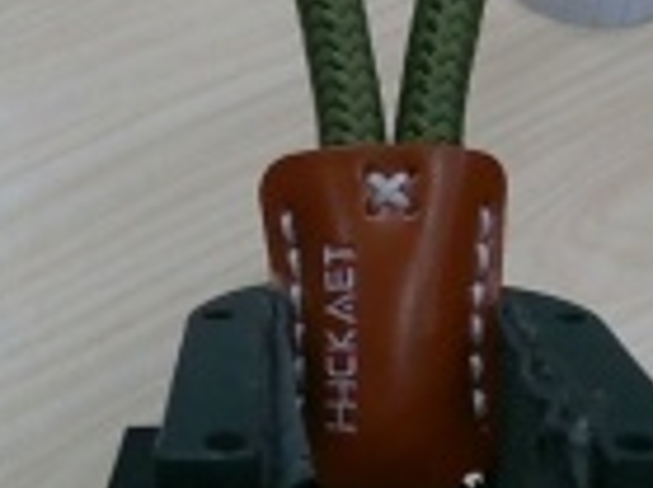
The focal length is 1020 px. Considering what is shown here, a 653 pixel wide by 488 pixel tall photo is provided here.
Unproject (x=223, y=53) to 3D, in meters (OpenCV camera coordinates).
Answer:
(-0.033, -0.060, 0.330)

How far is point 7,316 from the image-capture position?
25.3cm

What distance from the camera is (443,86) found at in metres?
0.099

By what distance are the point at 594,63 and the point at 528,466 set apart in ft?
0.877

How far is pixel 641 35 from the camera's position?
34.5 centimetres

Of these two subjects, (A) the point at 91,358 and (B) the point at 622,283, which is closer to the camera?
(A) the point at 91,358

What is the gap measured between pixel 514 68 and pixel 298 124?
2.95 inches

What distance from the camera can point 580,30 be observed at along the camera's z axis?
34.5cm

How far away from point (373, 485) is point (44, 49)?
266 mm

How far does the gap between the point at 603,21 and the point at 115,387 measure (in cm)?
20.7

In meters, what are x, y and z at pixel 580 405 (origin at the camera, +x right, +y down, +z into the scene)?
(0.020, 0.013, 0.081)

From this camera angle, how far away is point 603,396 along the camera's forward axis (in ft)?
0.270

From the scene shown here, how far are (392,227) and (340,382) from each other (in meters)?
0.015

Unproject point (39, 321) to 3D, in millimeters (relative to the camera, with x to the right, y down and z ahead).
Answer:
(-72, 20, 253)

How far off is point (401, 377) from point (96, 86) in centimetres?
24.3

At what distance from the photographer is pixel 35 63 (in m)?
0.323

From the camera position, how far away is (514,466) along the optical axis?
0.296 ft

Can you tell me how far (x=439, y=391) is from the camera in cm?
9.5

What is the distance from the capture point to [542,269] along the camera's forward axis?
10.68 inches
